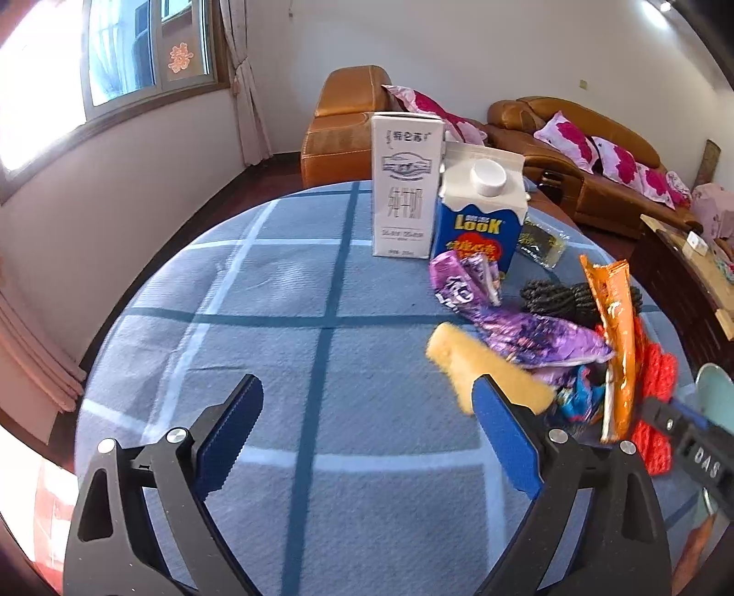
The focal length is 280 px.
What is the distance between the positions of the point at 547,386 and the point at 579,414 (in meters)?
0.030

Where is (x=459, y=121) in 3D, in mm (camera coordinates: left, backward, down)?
(-530, -1333, -1037)

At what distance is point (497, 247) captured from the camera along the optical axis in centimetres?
22.0

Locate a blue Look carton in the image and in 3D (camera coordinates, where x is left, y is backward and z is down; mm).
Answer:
[482,216], at (-90, -203, -67)

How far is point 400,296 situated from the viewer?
226 millimetres

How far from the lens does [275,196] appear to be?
1722mm

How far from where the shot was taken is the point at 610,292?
159mm

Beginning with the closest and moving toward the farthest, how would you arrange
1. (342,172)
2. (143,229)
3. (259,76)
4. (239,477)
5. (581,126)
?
1. (239,477)
2. (342,172)
3. (143,229)
4. (581,126)
5. (259,76)

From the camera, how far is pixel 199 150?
1403mm

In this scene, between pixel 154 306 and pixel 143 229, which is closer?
pixel 154 306

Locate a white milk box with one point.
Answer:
[404, 193]

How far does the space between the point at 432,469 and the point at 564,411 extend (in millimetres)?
83

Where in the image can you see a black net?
[560,298]

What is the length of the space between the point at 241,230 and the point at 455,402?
278 millimetres

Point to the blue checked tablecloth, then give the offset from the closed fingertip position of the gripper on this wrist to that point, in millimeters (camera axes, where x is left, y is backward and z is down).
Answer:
[275,321], offset (69, -77, -20)

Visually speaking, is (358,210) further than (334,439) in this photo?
Yes

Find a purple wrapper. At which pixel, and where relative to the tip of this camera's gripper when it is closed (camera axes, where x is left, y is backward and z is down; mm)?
[528,330], offset (-105, -32, -16)

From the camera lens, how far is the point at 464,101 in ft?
5.867

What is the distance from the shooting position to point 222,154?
1665mm

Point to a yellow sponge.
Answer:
(486, 367)

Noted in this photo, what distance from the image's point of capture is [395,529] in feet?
0.356

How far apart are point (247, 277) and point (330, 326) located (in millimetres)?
99

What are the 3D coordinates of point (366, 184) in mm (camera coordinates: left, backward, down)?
(1, -369, -161)
